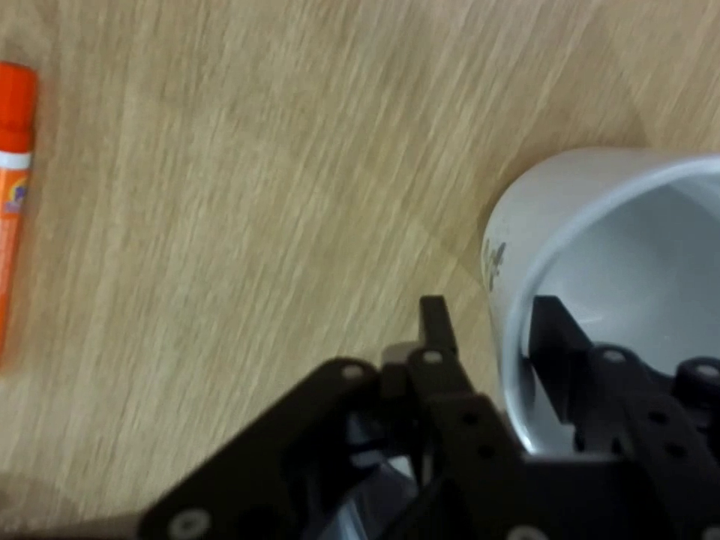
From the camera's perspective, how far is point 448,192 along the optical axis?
0.197 meters

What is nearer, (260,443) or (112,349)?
(260,443)

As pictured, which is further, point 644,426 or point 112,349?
point 112,349

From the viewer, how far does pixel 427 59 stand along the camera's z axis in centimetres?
18.2

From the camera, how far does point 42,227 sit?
21.0 centimetres

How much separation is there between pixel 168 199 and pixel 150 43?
0.173 feet

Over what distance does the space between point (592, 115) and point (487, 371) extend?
0.342ft

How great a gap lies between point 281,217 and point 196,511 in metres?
0.133

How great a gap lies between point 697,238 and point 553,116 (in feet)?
0.209

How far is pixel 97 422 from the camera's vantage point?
239 millimetres

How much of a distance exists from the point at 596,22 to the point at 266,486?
17.1 centimetres

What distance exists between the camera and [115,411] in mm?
237

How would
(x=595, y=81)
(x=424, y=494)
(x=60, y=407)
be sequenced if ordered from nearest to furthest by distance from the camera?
(x=424, y=494), (x=595, y=81), (x=60, y=407)

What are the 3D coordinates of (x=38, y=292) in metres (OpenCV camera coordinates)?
(-0.124, 0.009, 0.219)

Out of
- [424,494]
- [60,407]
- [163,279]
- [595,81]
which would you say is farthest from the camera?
[60,407]

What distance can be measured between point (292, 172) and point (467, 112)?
65mm

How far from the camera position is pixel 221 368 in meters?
0.227

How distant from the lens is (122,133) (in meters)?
0.197

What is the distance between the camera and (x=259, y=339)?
0.727ft

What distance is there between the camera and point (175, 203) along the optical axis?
0.204 m

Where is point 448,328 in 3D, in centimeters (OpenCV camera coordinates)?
(2.3, 1.5, 14.4)

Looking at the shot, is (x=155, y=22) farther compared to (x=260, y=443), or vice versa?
(x=155, y=22)

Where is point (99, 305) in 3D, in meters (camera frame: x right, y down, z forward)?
(-0.101, 0.014, 0.220)
